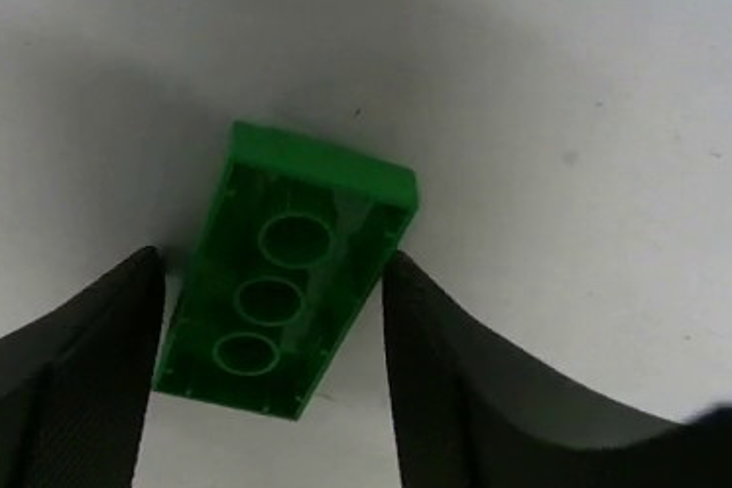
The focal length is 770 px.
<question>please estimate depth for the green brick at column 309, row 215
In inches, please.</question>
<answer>5.0 in or so.</answer>
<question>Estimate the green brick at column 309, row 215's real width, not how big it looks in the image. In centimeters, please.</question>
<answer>Something like 3.1 cm.</answer>
